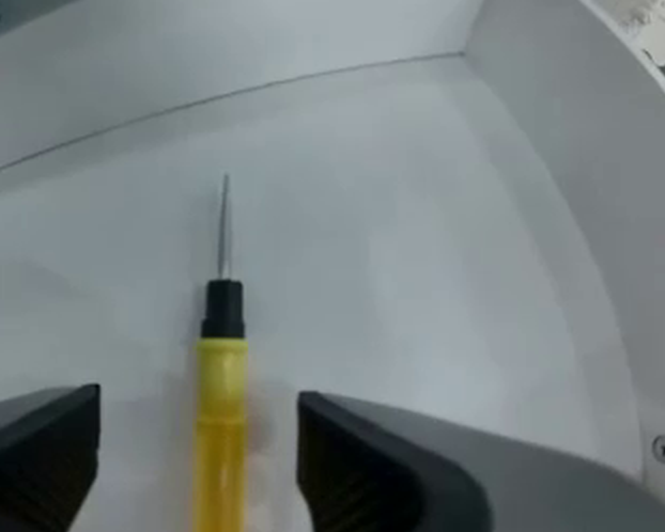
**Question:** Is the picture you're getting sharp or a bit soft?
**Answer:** A bit soft and blurry.

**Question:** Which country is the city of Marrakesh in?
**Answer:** Marrakesh is in Morocco.

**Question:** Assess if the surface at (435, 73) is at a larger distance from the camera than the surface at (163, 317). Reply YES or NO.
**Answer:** YES.

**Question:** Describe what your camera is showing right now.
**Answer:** My two dark gripper fingers are on either side of a yellow-handled tool with a thin metal tip, which is lying on a smooth white surface with raised white sides.

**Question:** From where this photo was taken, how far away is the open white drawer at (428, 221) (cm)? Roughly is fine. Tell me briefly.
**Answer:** The depth is 16 cm.

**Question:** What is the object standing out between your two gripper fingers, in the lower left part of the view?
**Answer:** It looks like a screwdriver with a yellow handle, a black collar and a thin metal shaft.

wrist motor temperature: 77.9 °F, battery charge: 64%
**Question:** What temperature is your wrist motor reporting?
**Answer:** My wrist motor is reporting 77.9 °F.

